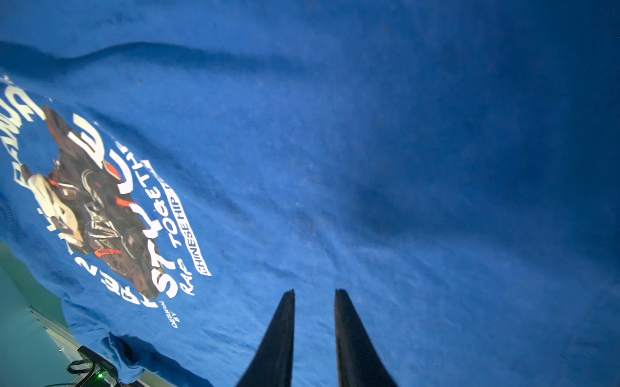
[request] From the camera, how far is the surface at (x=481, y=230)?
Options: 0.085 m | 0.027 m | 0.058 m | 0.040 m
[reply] 0.085 m
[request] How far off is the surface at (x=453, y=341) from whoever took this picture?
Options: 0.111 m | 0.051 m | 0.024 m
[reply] 0.111 m
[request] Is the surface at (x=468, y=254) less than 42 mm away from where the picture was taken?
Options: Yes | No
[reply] No
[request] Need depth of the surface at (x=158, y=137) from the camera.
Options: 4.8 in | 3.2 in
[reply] 4.8 in
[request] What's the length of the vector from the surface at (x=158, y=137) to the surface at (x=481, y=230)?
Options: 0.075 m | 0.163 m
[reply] 0.163 m
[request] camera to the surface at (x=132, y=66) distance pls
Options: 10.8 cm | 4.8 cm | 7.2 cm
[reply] 10.8 cm
